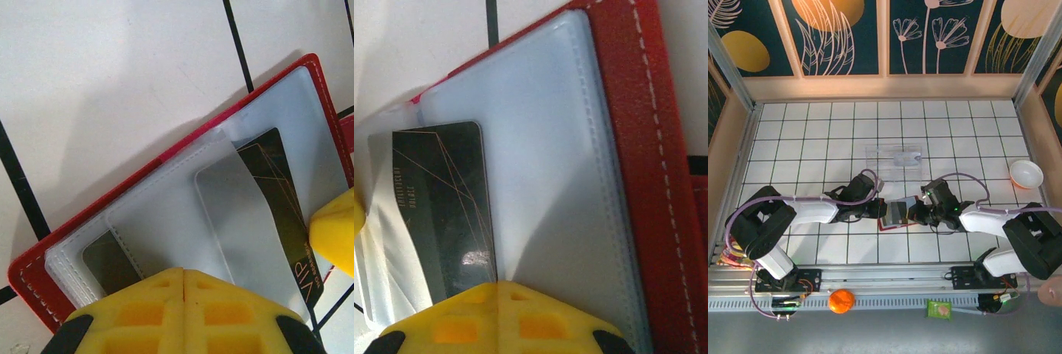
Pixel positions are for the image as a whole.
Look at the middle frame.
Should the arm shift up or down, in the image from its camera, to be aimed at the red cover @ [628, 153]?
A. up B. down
A

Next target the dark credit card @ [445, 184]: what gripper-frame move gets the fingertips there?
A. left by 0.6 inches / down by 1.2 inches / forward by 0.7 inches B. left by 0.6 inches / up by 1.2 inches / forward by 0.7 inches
B

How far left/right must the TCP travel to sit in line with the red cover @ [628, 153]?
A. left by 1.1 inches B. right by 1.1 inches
B

